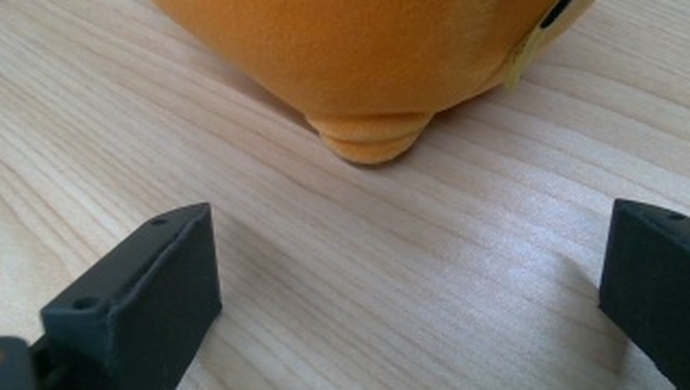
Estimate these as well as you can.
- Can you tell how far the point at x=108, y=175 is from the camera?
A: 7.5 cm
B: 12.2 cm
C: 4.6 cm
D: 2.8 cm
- B
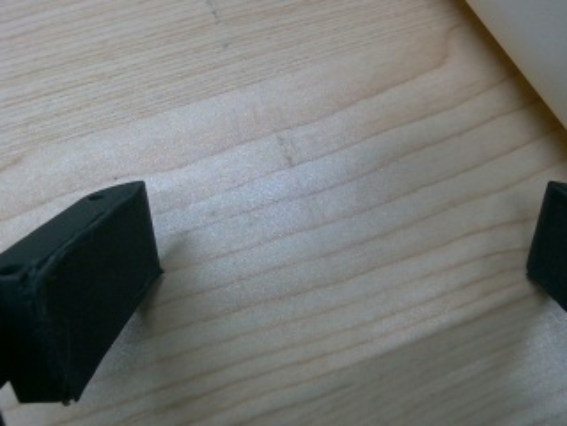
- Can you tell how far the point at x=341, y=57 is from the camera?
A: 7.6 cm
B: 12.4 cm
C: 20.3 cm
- B
